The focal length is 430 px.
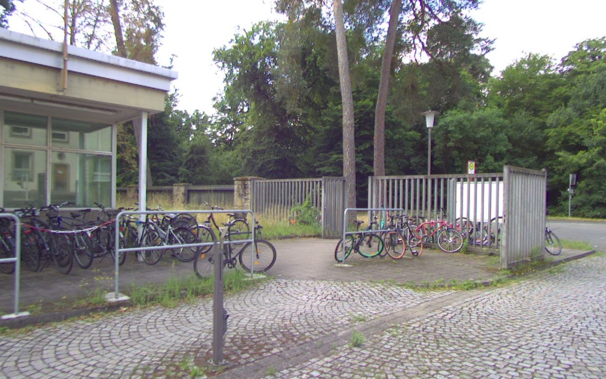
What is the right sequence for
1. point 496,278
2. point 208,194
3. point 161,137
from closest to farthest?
1. point 496,278
2. point 208,194
3. point 161,137

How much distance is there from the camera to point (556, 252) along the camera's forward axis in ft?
43.0

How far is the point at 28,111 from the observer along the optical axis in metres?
8.46

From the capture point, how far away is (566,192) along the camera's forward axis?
46522mm

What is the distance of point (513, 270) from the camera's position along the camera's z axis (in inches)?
363

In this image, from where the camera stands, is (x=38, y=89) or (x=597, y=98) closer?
(x=38, y=89)

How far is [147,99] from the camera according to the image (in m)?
8.24

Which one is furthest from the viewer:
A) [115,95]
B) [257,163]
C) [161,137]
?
[161,137]

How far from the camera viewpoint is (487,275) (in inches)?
336

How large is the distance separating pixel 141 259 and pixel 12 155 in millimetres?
6613

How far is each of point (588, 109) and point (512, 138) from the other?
7.66 metres

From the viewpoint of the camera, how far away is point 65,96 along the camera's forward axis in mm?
7243

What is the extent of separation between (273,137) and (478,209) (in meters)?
32.7

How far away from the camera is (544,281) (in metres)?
8.76

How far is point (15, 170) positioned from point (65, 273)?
278 inches

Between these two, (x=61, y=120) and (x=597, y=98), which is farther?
(x=597, y=98)

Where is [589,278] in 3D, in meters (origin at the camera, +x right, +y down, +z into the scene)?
(5.82, 1.76, 9.34)

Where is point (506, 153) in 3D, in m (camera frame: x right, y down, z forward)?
(22.75, -3.85, 50.93)

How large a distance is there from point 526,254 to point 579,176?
37.2 m

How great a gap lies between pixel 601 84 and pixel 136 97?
5135cm

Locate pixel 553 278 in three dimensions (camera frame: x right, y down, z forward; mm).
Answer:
(5032, 1740, 9187)

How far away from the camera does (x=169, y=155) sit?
5124 cm
